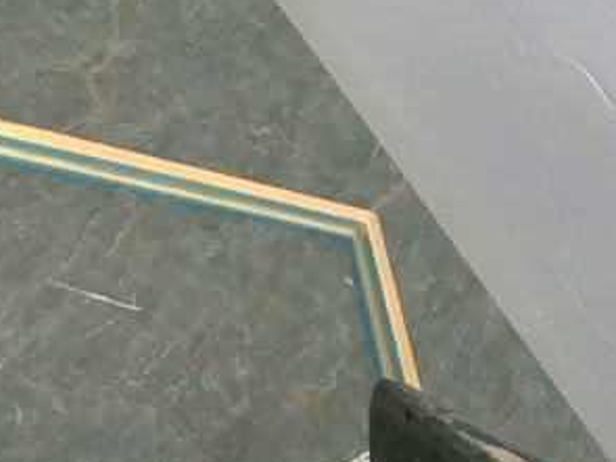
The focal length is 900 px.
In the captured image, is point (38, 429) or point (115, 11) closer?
point (38, 429)

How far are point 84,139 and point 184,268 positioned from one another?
0.409ft

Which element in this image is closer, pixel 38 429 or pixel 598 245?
pixel 38 429

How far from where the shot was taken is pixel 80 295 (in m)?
0.586

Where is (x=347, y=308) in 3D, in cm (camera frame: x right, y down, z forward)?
(2.8, 6.2, 73.3)

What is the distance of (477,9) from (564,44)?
8.4 cm

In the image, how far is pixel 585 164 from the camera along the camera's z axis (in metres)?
0.817

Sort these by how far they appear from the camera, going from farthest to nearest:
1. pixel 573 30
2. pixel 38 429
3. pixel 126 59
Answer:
pixel 573 30 > pixel 126 59 > pixel 38 429

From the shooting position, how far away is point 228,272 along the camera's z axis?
67.8 cm

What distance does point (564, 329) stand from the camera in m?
0.855

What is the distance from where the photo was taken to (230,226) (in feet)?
2.315

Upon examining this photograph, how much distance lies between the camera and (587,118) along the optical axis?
80.7cm

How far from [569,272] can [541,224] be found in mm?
48

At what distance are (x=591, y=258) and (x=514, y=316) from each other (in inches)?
3.18

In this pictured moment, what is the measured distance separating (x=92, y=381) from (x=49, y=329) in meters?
0.044

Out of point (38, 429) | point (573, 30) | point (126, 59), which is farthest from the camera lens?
point (573, 30)

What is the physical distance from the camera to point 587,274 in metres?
0.838

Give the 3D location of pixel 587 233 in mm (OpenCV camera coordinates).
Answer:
(229, 4, 830)

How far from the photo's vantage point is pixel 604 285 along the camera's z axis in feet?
2.729

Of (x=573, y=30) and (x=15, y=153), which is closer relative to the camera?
(x=15, y=153)

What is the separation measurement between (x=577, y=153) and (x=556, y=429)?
230 mm

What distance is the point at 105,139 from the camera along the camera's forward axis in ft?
2.225

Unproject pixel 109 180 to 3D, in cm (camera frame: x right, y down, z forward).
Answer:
(-14.7, -3.7, 65.6)
